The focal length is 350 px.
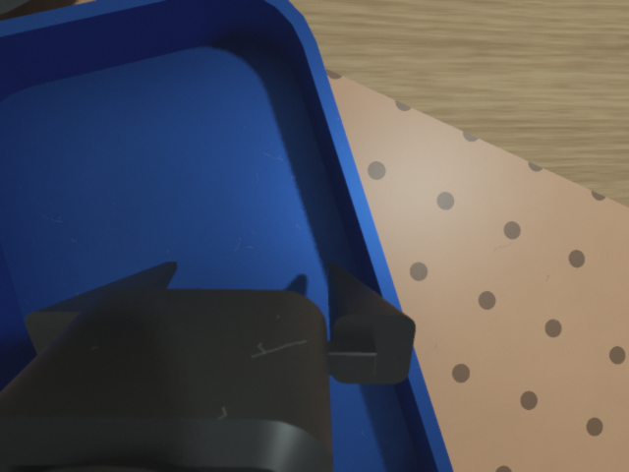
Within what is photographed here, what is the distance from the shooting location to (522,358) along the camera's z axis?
189mm

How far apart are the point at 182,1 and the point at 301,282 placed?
0.441 ft

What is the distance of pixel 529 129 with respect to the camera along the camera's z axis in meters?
0.197

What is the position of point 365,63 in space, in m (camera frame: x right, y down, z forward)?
(0.027, -0.094, 0.189)

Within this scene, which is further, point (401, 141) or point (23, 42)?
point (401, 141)

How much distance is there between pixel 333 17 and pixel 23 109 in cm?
16.2

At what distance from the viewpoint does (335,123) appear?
14.7 cm

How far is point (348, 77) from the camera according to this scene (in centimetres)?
18.8

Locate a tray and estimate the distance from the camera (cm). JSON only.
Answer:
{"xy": [191, 181], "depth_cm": 17.3}

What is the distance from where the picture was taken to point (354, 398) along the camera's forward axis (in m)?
0.176

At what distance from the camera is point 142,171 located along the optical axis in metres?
0.171

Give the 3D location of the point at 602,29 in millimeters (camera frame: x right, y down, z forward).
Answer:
(170, -121, 205)

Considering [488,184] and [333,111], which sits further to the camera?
[488,184]

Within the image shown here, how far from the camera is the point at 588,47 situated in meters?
0.204

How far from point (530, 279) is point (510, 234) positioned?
2.7 cm

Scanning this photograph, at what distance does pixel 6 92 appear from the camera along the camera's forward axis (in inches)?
6.48

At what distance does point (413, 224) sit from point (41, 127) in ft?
0.625
